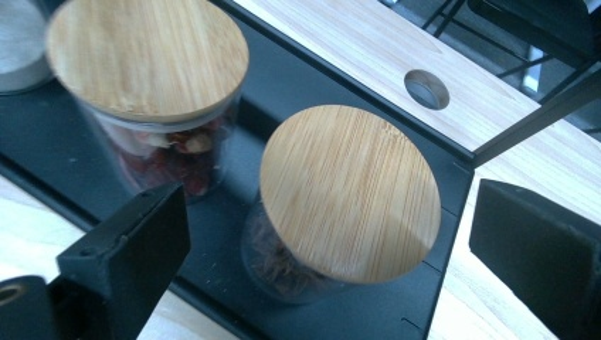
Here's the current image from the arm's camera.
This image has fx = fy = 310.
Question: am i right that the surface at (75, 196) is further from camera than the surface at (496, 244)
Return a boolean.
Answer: True

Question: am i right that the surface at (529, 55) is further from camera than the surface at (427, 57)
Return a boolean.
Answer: True

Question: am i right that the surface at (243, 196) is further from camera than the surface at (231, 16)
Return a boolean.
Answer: False

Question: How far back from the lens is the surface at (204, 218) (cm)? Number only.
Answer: 17.6

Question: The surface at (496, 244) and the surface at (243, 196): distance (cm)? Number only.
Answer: 13.8

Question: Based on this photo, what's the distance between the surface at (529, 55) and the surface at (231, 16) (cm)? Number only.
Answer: 194.2

